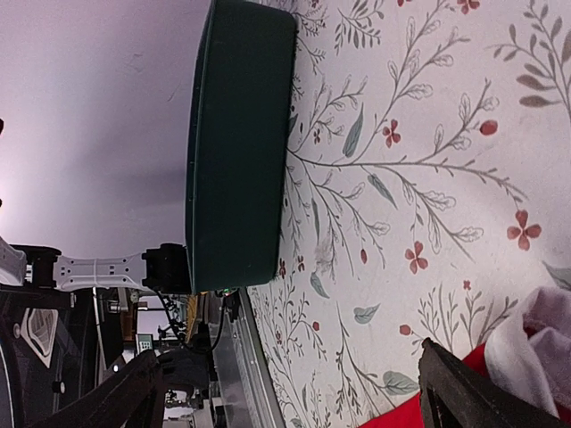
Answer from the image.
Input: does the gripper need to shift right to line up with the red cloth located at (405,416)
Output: yep
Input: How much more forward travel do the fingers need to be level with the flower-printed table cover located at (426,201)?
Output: Close to 5 cm.
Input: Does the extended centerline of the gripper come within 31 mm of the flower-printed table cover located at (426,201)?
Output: nope
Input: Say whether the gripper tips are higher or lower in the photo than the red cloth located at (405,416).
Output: In the photo, the gripper tips appear higher than the red cloth located at (405,416).
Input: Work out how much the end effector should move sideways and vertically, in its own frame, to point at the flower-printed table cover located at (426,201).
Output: It's 6 cm right and 4 cm up.
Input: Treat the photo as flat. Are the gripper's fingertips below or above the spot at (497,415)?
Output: The gripper's fingertips appear above the spot at (497,415) in the photo.
